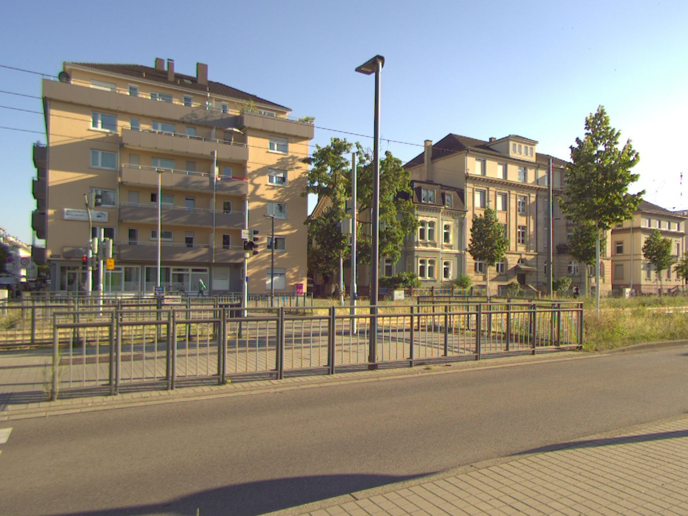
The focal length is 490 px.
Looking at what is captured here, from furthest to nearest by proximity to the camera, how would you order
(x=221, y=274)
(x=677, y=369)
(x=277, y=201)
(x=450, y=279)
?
(x=450, y=279) → (x=277, y=201) → (x=221, y=274) → (x=677, y=369)

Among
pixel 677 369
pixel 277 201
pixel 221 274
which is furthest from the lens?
pixel 277 201

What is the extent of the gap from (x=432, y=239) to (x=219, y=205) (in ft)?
72.9

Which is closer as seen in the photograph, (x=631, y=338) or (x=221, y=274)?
(x=631, y=338)

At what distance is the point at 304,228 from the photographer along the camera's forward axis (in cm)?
4446

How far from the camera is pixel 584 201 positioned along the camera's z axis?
13.1m

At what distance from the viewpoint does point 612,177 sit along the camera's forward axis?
40.9 feet

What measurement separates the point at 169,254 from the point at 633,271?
220 feet

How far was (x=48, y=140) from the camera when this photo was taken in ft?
119

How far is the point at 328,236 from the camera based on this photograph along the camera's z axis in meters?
25.4

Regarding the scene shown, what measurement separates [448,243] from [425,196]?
6.29 metres

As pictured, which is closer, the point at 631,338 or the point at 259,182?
the point at 631,338

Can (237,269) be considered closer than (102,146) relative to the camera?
No

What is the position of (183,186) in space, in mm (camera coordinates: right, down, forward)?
(-12921, -5548, 40413)

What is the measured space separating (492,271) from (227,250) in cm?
3204

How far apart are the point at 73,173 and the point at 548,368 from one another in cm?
3816

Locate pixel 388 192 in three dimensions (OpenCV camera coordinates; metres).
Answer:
(3.81, -5.31, 41.24)

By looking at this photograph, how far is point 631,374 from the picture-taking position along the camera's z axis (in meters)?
7.27

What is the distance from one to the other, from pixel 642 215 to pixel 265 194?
201ft

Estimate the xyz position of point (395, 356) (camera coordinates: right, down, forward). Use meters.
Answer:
(0.91, 1.65, 8.48)

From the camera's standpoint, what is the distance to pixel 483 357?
8.36 metres

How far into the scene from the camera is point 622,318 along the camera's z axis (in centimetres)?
1403

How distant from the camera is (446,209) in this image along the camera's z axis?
5438cm
